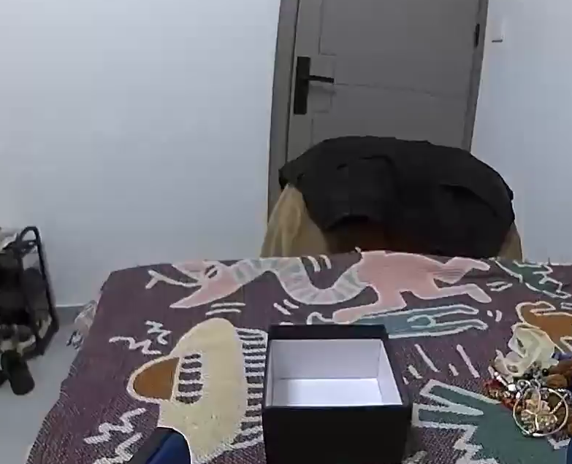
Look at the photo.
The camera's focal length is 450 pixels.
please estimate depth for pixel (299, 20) The camera is 5.4 feet from pixel (299, 20).
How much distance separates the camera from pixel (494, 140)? About 5.6 feet from the camera.
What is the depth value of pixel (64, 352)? That's 5.6 feet.
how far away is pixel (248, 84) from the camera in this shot It's roughly 5.7 feet from the lens.
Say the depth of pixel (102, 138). Roughly 5.6 feet from the viewpoint.
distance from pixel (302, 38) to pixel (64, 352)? Estimated: 5.2 feet.
